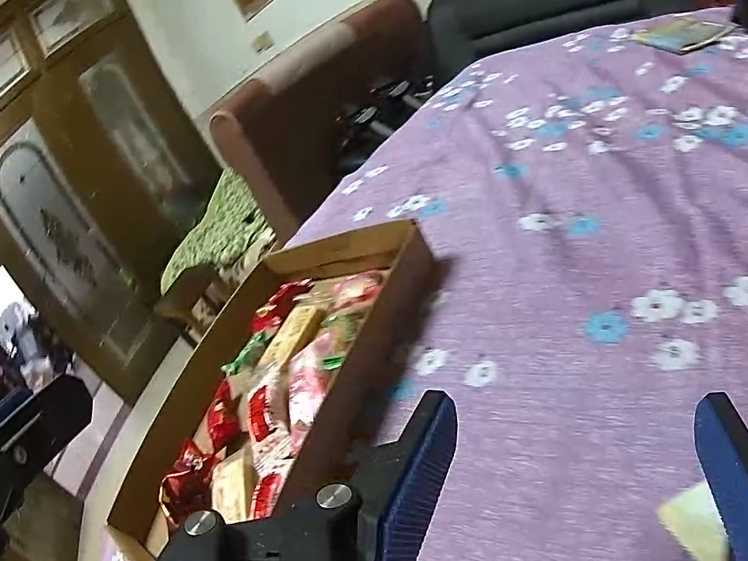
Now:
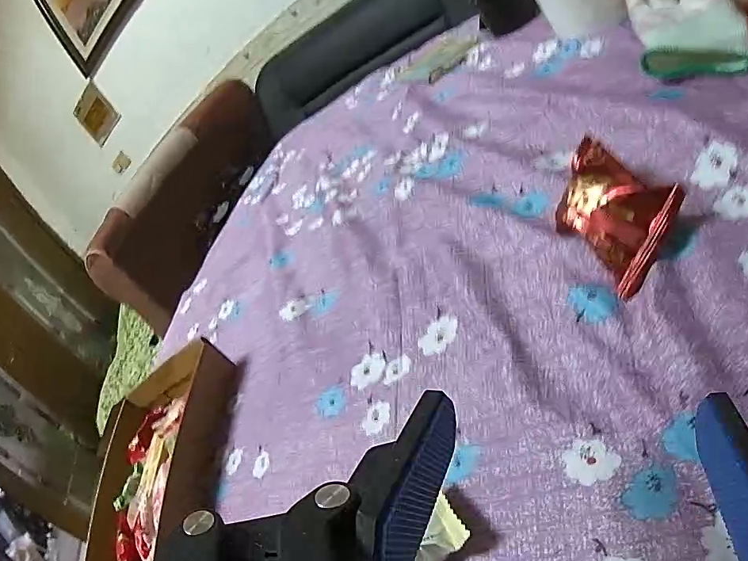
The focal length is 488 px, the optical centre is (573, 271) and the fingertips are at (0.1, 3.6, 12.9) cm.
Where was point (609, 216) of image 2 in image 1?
out of view
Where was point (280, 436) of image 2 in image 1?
[517, 349]
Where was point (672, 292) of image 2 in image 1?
out of view
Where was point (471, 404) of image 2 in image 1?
out of view
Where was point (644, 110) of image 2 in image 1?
out of view
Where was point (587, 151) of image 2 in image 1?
out of view
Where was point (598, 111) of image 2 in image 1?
out of view
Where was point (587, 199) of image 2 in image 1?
out of view
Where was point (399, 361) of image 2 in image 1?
[702, 305]
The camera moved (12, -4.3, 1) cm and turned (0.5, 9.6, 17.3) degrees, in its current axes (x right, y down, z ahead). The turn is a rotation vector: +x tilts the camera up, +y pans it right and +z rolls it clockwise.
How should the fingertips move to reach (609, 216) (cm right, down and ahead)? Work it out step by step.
In image 1: out of view, so can't triangulate
Estimated depth ≈ 20.8 cm
Right of the camera = (x − centre x) × depth / focal length = (609 − 573) × 20.8 / 488 = 1.5 cm
Down from the camera = (y − centre y) × depth / focal length = (216 − 271) × 20.8 / 488 = -2.3 cm
From the fingertips = (right, down, depth) − fingertips = (1.5, -2.3, 20.8) − (0.1, 3.6, 12.9) = (1.4, -5.9, 7.9) cm
Between the fingers? no
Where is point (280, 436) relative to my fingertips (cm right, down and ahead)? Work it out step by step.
In image 1: (517, 349)
Lens distortion: too large to triangulate
Estimated depth ≈ 24.8 cm
Right of the camera ≈ -18.1 cm
Down from the camera ≈ 10.2 cm
From the fingertips = (right, down, depth) − fingertips = (-18.1, 10.2, 24.8) − (0.1, 3.6, 12.9) = (-18.2, 6.6, 11.9) cm
Between the fingers? no
